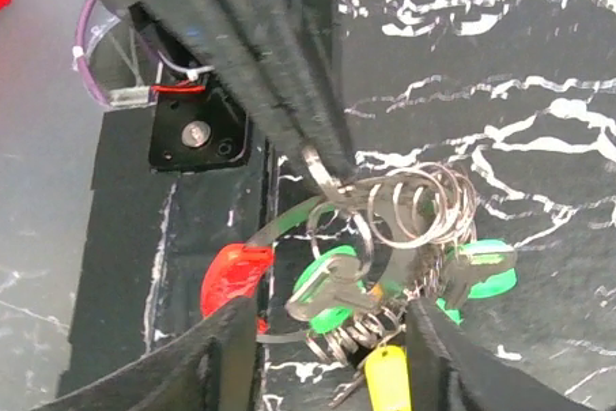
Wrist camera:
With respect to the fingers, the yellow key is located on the right.
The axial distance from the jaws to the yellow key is 2.2 in.
